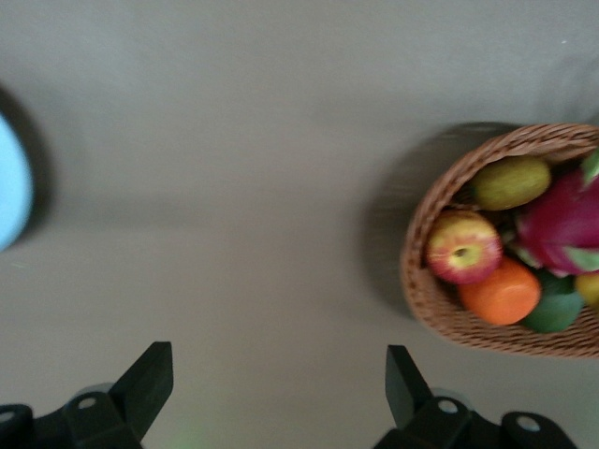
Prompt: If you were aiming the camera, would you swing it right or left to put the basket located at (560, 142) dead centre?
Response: Right.

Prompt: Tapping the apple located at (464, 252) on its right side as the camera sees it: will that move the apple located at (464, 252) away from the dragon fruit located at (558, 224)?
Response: Yes.

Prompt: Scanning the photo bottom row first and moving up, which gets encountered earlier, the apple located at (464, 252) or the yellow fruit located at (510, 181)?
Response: The apple.

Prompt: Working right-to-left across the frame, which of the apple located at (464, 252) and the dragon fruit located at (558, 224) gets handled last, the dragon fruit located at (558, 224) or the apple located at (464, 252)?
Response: The apple.

